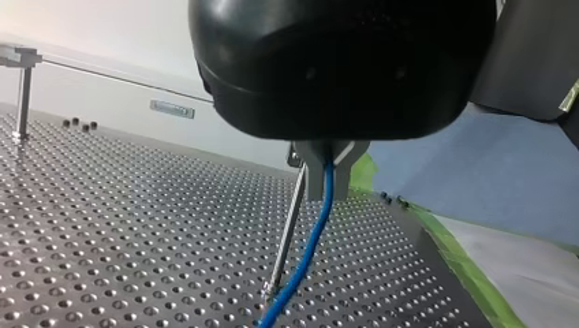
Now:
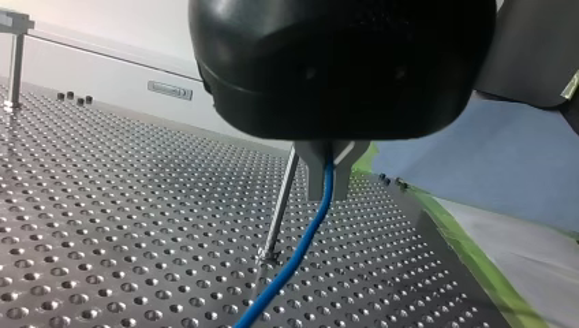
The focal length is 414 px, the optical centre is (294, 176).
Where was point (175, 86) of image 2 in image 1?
[177, 105]
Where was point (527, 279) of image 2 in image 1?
[528, 302]
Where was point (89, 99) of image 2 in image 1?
[94, 124]
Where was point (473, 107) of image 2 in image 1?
[470, 119]
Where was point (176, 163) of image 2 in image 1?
[181, 191]
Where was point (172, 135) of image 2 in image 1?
[177, 161]
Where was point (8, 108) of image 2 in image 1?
[16, 139]
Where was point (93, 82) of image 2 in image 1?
[95, 106]
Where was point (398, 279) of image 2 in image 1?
[401, 309]
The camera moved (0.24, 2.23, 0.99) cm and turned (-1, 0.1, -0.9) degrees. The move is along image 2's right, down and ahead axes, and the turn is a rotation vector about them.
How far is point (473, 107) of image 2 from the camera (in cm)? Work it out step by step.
Same point in image 1: (470, 119)
Lens distortion: small
Corrected for the turn = (470, 119) rotated by (1, -0.1, 0.9) degrees = (471, 114)
Parallax in y = 114 − 107 = 7 px, too small to triangulate
Depth by eye ≈ 110.2 cm
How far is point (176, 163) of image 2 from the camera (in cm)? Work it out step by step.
Same point in image 1: (181, 191)
Lens distortion: small
Corrected for the turn = (181, 191) rotated by (1, -0.1, 0.9) degrees = (180, 182)
Parallax in y = 182 − 163 = 19 px
Pixels from centre = 182 − 176 = 6 px
Depth = (focal length × move down − pixels from centre × move ahead) / parallax = (414 × 2.23 − 6 × 0.99) / 19 = (923.22 − 5.94) / 19 = 917.28 / 19 = 48.3 cm
